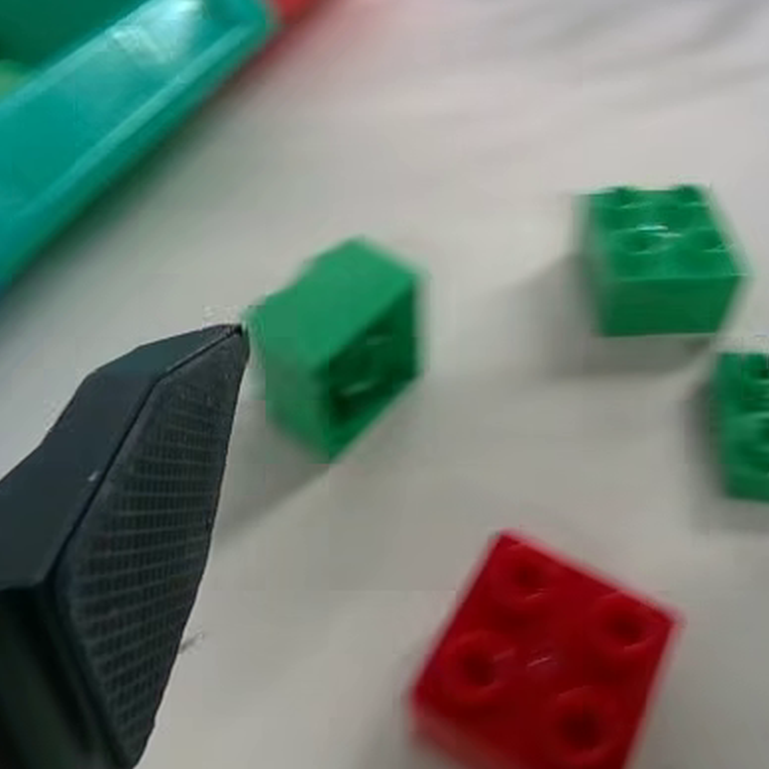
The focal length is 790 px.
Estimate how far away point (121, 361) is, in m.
0.082
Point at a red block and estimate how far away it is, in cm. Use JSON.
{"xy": [548, 655], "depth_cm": 11.6}
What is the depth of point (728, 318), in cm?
18.2
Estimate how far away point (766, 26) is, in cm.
28.1
